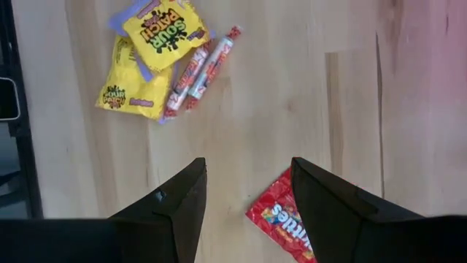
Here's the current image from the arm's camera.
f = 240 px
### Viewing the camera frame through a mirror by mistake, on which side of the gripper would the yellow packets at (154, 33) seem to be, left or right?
right

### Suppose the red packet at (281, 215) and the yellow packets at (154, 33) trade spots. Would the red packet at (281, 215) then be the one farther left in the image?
yes

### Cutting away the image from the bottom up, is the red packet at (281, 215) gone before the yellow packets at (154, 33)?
yes

